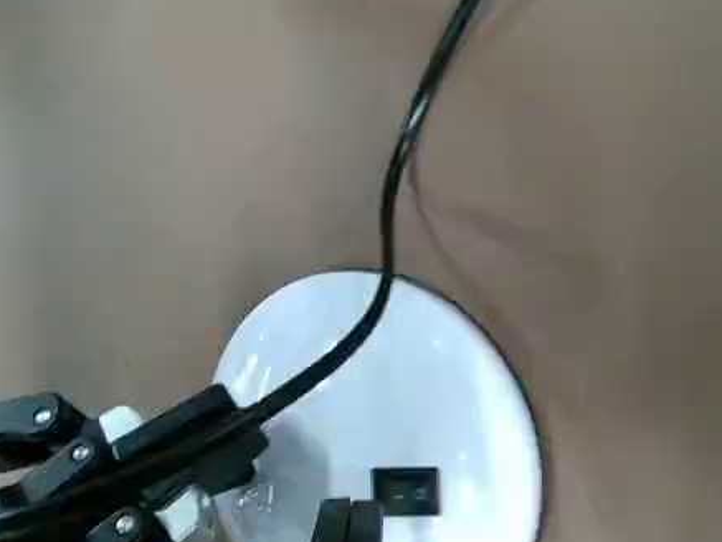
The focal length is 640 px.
pixel (527, 306) camera range ... 19.9 cm
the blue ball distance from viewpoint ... not visible
camera distance difference pixel (213, 98) vs the small black switch near (407, 489) ... 6.8 cm
